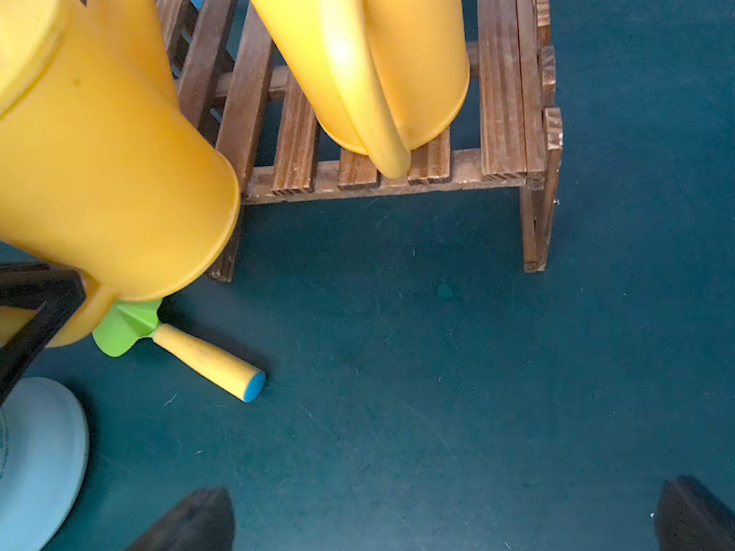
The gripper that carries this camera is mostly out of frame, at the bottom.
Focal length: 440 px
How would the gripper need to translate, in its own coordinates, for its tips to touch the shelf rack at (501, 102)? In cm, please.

right 4.1 centimeters, up 5.7 centimeters and forward 19.3 centimeters

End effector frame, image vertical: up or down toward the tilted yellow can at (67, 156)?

up

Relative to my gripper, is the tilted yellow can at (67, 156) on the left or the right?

left

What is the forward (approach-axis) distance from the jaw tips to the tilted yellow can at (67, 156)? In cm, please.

9.9 centimeters

